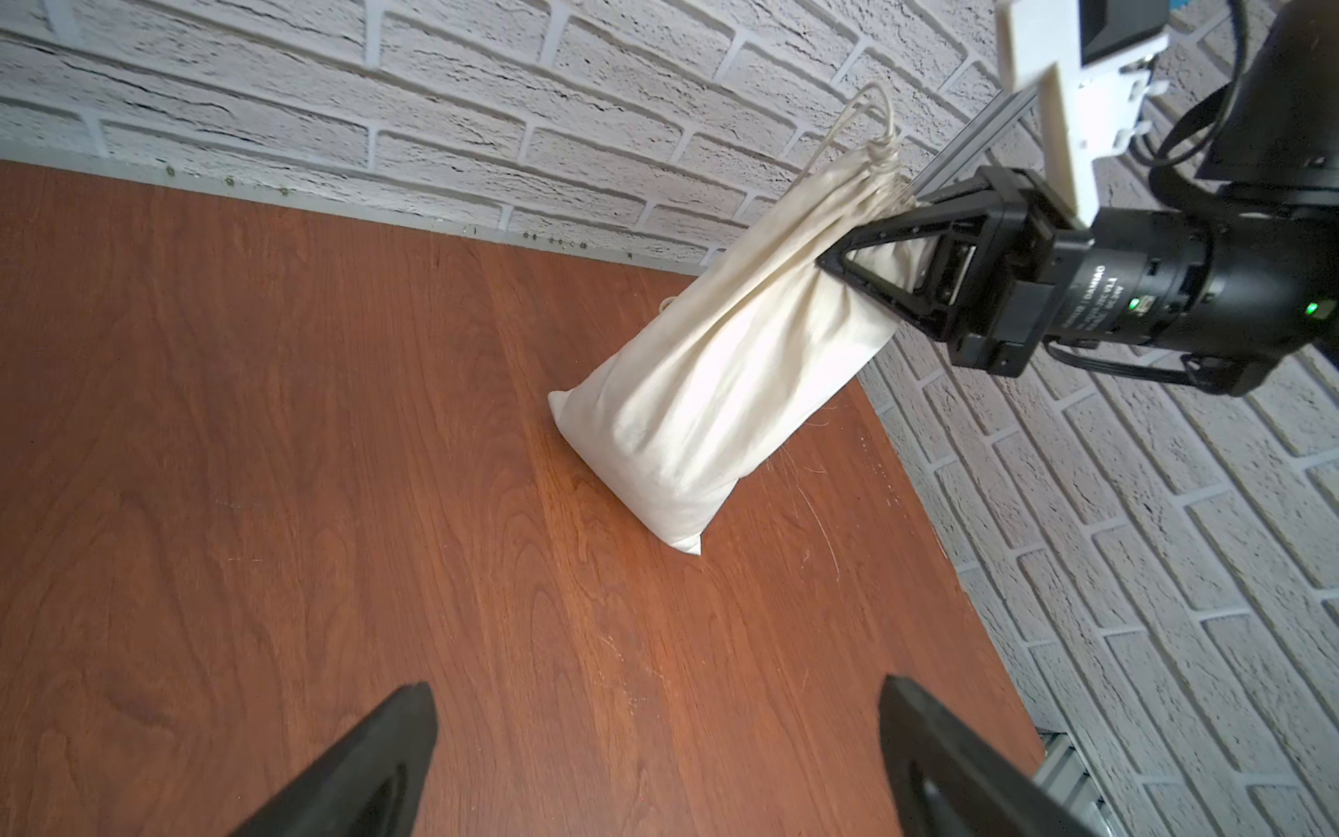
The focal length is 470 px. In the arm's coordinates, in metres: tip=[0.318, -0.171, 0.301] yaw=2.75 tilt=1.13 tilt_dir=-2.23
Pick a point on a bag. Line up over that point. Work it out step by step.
Bag: pixel (681, 413)
Where the gripper would land: (447, 750)
Offset right in the image ≈ 0.080 m
Offset up in the image ≈ 0.170 m
Image right, in the arm's axes = (cos(yaw), sin(yaw)) = (cos(2.75), sin(2.75)) = (-0.924, 0.382)
Image up, in the arm's axes = (-sin(yaw), cos(yaw)) = (-0.382, -0.924)
Move = offset right × image right + offset up × image up = 0.080 × (-0.924, 0.382) + 0.170 × (-0.382, -0.924) = (-0.139, -0.127) m
New position = tip + move = (0.318, -0.171) + (-0.139, -0.127) = (0.179, -0.298) m
Distance to move = √((-0.139)² + (-0.127)²) = 0.188 m
Lined up to begin with (within 0.02 m)? 0.188 ≥ 0.02, so no
